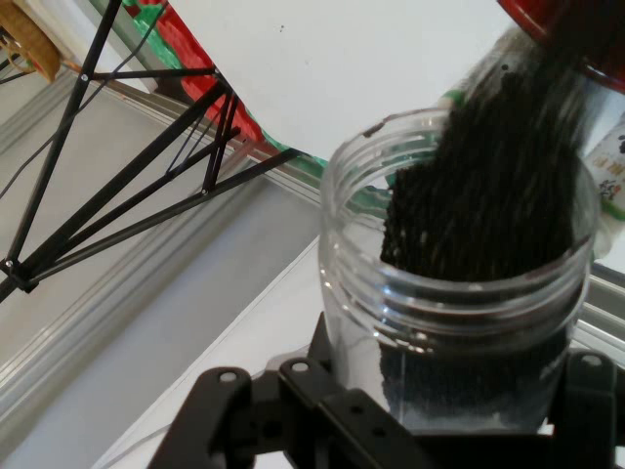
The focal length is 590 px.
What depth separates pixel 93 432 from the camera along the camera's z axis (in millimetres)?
963

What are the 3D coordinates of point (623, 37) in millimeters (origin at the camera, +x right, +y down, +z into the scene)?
(114, -72, 217)

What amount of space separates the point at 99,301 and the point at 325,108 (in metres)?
0.722

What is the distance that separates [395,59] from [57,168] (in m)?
1.593

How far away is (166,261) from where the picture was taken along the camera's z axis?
3.777 feet

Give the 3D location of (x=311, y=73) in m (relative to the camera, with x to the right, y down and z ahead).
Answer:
(-0.001, -0.157, 0.575)

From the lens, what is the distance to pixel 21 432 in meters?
1.064

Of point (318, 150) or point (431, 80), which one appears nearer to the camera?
point (431, 80)

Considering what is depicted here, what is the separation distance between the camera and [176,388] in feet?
3.063

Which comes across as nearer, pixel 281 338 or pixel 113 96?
pixel 281 338

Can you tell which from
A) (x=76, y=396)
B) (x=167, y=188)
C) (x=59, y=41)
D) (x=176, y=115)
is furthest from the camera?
(x=59, y=41)

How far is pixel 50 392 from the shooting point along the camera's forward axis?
1.093 meters

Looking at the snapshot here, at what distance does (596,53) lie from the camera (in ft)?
0.712

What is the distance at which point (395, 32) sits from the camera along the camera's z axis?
16.16 inches

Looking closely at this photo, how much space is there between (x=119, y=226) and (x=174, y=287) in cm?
26.5

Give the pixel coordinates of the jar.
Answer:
(458,293)

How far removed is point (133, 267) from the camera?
3.762ft

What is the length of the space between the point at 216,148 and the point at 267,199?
0.272 m
